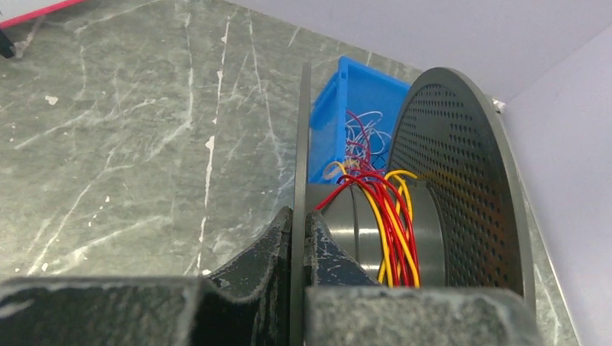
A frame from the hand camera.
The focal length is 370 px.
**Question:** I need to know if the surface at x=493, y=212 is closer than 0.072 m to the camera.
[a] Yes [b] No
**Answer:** b

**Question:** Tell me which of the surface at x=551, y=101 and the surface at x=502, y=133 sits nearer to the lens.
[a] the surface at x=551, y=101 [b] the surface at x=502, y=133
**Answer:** b

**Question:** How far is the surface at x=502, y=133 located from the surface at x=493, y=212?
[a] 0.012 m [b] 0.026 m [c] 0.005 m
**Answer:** b

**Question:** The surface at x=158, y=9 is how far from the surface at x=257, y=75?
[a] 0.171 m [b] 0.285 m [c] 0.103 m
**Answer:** a

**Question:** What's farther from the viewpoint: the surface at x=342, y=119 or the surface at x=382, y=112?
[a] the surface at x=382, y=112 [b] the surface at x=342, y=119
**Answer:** a

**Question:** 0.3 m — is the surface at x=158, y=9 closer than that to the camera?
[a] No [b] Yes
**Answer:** a

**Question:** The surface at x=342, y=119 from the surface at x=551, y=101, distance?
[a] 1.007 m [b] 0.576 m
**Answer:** b

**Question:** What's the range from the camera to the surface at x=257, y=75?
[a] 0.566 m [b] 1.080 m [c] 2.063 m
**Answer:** a

